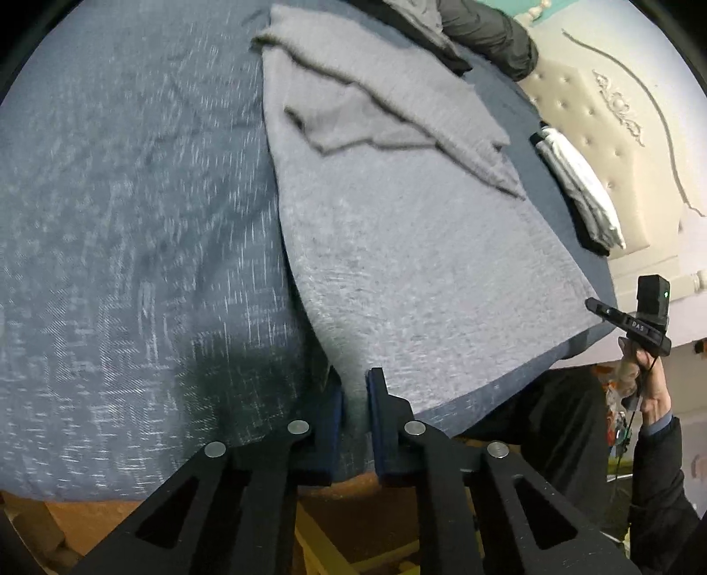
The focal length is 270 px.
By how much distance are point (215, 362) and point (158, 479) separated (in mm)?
86

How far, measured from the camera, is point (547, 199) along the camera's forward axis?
0.484 m

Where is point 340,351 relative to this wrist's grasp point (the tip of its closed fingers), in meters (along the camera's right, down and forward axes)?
(-0.006, -0.008, 0.008)

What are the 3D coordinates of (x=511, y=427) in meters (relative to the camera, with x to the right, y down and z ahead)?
(0.265, 0.215, 0.363)

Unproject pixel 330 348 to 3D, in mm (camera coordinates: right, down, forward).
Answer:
(-12, 26, 143)

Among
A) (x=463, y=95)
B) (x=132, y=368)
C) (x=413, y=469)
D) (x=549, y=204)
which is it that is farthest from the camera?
(x=549, y=204)

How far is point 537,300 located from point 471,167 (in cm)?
20.3

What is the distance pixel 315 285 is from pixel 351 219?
0.069 metres

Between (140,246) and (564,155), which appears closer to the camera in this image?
(140,246)

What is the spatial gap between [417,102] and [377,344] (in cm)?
32.7

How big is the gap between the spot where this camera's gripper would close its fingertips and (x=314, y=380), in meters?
0.046

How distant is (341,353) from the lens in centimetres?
13.6

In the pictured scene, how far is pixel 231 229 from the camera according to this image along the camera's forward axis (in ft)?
0.543

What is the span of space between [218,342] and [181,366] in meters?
0.028

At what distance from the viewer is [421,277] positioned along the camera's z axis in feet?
0.734

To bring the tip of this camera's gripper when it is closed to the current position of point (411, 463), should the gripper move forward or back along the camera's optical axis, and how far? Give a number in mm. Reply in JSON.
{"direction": "back", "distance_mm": 64}

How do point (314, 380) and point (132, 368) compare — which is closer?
point (132, 368)

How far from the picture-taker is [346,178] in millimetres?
221

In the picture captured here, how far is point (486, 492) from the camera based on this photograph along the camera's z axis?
54mm

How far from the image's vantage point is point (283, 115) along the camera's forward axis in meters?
0.205

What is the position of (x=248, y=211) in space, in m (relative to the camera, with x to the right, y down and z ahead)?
(-0.074, -0.062, 0.174)

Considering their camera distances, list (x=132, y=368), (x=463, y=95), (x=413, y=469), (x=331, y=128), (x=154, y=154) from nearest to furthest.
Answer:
(x=413, y=469), (x=132, y=368), (x=154, y=154), (x=331, y=128), (x=463, y=95)

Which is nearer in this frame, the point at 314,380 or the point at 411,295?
the point at 314,380

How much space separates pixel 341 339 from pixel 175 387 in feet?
0.334

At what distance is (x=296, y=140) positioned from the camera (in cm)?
20.5

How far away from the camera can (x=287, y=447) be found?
6.9 centimetres

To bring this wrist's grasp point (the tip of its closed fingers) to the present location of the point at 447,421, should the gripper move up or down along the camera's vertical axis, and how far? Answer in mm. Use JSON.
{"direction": "down", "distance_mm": 66}
